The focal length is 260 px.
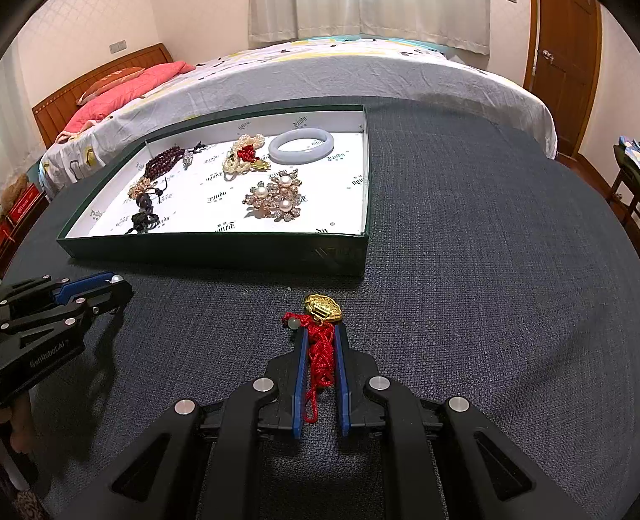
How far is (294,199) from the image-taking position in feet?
0.606

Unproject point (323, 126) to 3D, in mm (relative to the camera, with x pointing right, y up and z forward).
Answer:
(4, 154, 269)

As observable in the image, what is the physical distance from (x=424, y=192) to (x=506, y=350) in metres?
0.139

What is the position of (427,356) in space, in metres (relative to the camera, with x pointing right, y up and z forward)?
(0.053, -0.047, 0.114)

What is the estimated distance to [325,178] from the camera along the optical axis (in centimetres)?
21.2

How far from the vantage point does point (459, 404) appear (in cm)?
6.1

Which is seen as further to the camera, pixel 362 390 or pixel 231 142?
pixel 231 142

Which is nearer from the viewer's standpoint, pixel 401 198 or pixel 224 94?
pixel 401 198

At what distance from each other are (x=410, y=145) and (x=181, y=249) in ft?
0.814

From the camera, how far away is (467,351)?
0.366 feet

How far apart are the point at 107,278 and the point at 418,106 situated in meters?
0.495

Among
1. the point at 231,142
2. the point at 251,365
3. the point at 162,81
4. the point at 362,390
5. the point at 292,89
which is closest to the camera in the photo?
the point at 362,390

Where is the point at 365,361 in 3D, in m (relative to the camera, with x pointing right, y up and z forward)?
(0.017, -0.038, 0.090)

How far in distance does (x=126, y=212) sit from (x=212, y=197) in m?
0.122

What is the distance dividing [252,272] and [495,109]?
0.535 metres

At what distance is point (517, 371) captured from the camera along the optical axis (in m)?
0.098

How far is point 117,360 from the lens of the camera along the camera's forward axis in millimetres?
122

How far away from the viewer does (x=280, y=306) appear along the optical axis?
141 mm

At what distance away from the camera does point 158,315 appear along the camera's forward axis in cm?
14.3

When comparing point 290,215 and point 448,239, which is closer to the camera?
point 448,239

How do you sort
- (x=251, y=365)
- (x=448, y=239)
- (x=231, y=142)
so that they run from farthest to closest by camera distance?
(x=231, y=142) > (x=448, y=239) > (x=251, y=365)

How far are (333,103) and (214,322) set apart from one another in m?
0.405

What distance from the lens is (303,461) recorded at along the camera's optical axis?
8.7 centimetres
